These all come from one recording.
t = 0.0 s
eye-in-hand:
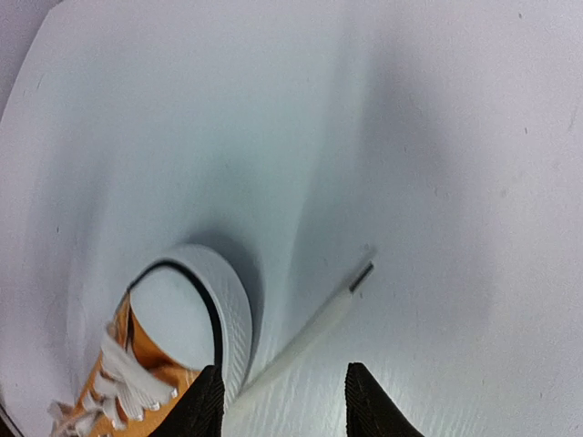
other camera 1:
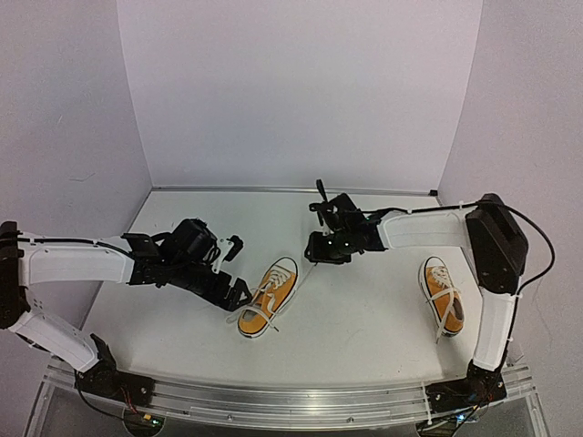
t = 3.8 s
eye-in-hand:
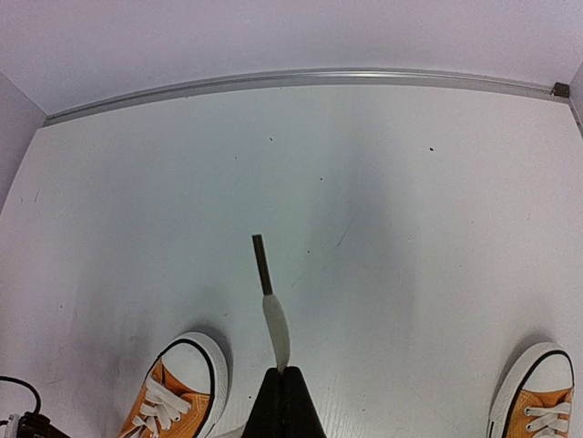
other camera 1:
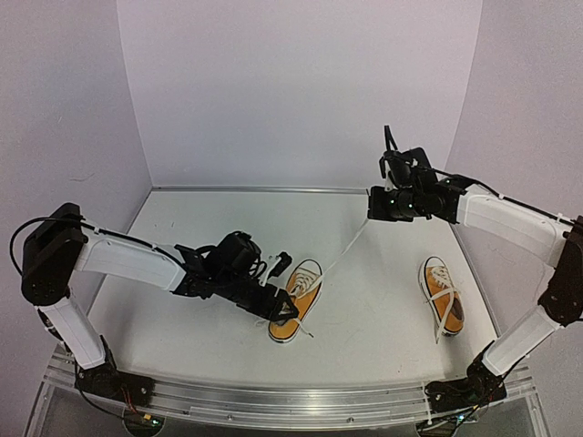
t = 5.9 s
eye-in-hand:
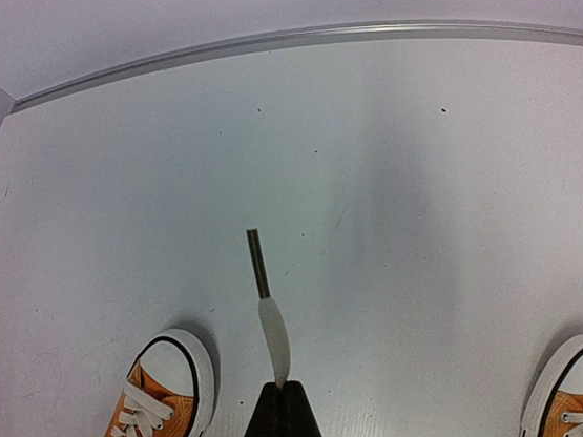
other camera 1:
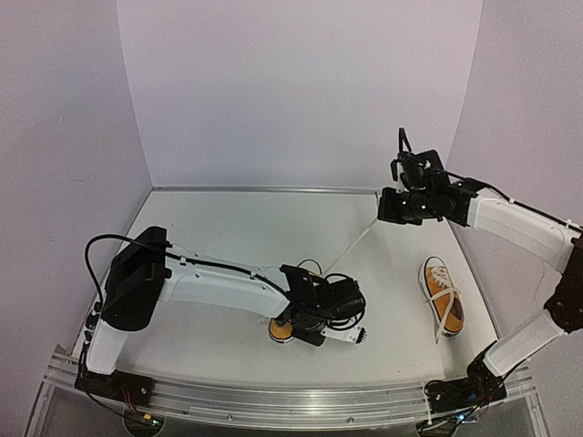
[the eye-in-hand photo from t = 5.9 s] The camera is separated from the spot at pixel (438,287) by 292 mm.
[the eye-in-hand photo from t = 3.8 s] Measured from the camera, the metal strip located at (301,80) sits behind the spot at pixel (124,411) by 144 mm.
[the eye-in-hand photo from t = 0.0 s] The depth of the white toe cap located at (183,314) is 139 mm.
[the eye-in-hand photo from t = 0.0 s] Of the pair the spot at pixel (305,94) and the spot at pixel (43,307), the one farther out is the spot at pixel (43,307).
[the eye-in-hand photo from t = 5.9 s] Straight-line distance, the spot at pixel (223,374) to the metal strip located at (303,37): 412 mm.
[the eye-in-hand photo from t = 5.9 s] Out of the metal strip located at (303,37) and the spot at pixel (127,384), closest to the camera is the spot at pixel (127,384).
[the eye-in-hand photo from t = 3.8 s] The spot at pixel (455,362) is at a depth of 259 mm.
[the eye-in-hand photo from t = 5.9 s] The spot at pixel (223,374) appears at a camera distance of 314 mm.
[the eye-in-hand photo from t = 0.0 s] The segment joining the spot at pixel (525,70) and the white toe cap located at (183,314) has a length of 237 mm.
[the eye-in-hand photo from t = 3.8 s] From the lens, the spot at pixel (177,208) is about 396 mm away.
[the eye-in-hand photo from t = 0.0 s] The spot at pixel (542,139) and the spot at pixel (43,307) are 435 mm apart.
